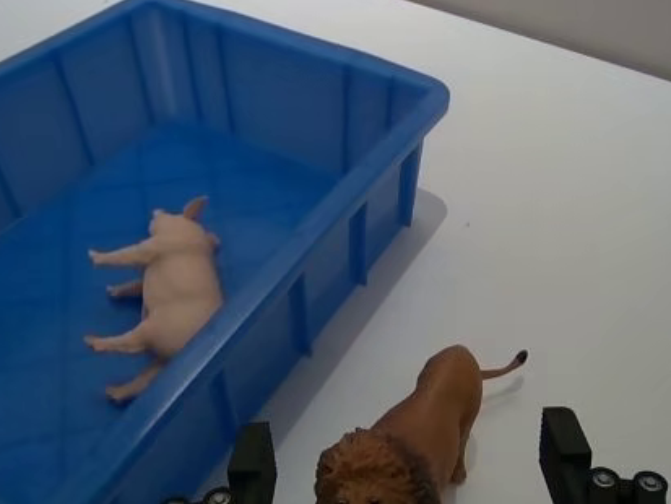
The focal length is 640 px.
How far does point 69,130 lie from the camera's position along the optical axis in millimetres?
326

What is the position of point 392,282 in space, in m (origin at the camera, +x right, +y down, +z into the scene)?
(0.027, 0.014, 0.300)

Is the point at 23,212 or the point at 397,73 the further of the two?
the point at 23,212

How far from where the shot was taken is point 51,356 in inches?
10.43

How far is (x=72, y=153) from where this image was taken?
33.2 centimetres

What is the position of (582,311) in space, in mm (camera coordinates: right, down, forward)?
(115, 28, 288)

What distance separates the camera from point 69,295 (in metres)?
0.288

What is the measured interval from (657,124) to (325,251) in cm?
27.6

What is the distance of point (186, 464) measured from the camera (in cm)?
20.8

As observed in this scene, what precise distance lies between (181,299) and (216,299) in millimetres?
15

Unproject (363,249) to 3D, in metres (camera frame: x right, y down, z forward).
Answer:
(0.012, -0.001, 0.274)

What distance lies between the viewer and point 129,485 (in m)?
0.179

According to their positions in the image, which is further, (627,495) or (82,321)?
(82,321)

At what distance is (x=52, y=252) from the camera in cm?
30.5

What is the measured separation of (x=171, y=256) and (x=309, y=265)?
6.4 cm

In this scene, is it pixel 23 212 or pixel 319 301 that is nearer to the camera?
pixel 319 301

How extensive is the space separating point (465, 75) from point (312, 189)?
0.165 meters

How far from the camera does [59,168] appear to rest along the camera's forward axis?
32.8 cm

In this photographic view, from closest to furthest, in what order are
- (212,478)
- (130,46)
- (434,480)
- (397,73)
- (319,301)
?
(434,480)
(212,478)
(319,301)
(397,73)
(130,46)

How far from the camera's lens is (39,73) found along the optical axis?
30.1 cm

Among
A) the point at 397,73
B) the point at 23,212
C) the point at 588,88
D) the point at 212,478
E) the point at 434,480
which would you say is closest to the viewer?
the point at 434,480

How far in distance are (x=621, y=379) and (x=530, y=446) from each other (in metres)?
0.055

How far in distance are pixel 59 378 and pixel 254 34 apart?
0.595 ft
